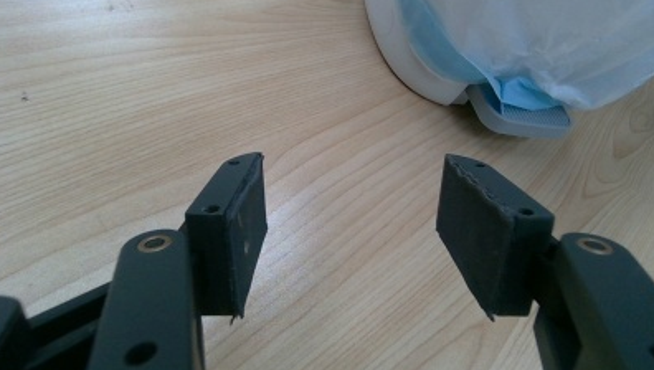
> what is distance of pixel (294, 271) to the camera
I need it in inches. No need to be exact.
6 inches
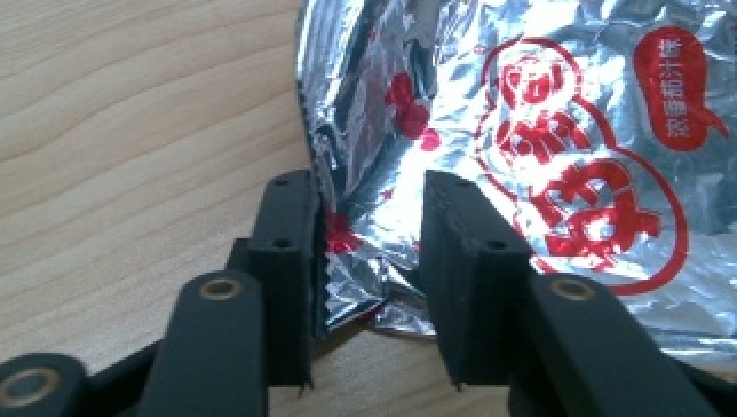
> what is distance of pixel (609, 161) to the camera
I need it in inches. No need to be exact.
5 inches
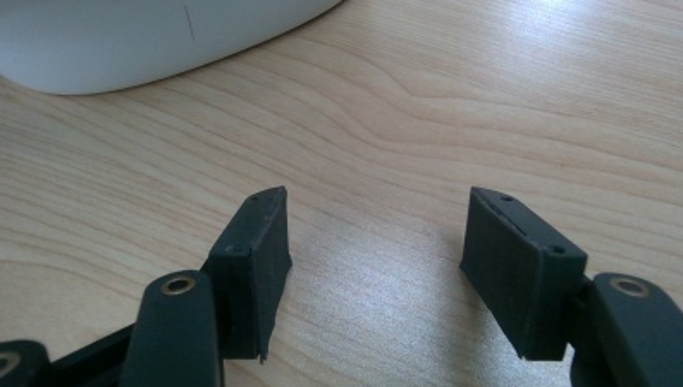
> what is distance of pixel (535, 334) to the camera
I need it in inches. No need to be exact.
3 inches
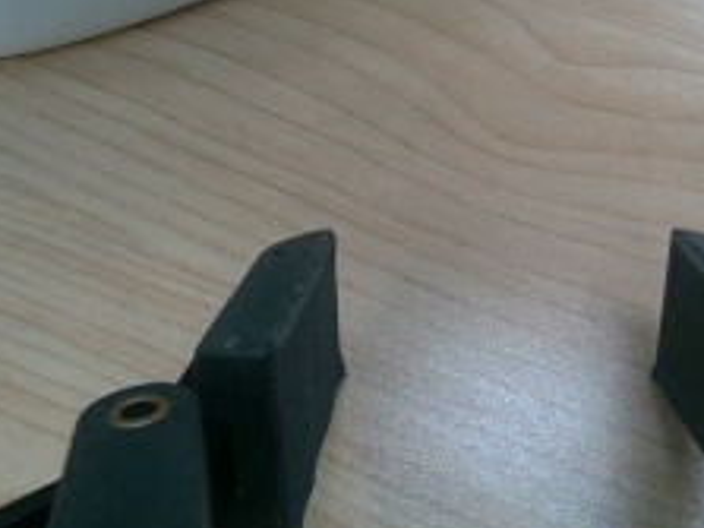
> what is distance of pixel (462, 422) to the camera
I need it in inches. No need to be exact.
4 inches
